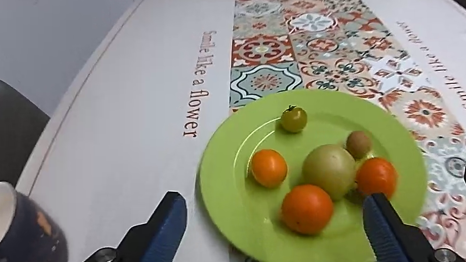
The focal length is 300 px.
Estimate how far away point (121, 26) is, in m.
0.610
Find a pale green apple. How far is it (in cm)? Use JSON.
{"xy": [329, 171], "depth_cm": 24.5}
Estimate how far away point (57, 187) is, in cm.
28.5
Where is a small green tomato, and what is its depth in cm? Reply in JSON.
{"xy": [294, 118], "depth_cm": 31.5}
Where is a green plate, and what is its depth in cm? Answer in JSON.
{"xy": [230, 207], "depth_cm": 25.2}
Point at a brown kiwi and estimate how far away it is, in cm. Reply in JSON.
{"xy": [358, 144], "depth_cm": 28.2}
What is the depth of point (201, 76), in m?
0.430
